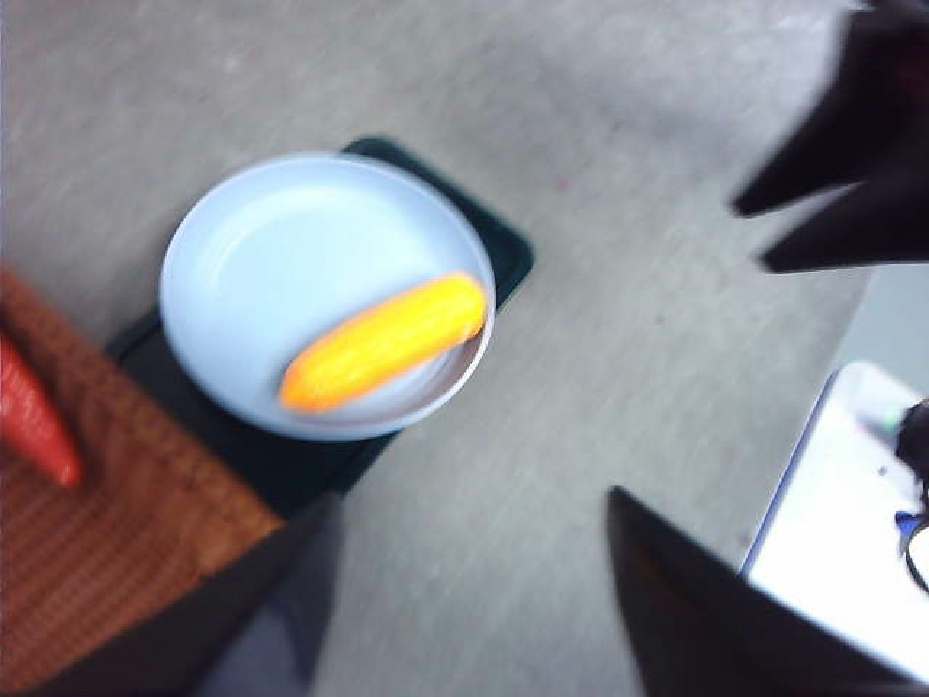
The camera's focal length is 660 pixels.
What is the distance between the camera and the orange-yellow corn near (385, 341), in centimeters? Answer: The depth is 40.0 centimeters.
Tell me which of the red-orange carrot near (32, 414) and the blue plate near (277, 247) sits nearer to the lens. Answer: The red-orange carrot, by the look of it.
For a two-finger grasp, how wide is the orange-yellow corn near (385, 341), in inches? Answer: My estimate is 1.9 inches.
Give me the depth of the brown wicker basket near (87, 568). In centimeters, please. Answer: It's about 33.8 centimeters away.
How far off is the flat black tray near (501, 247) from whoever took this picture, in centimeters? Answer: It's 49.1 centimeters away.
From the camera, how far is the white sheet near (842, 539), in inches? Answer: Maybe 17.7 inches.
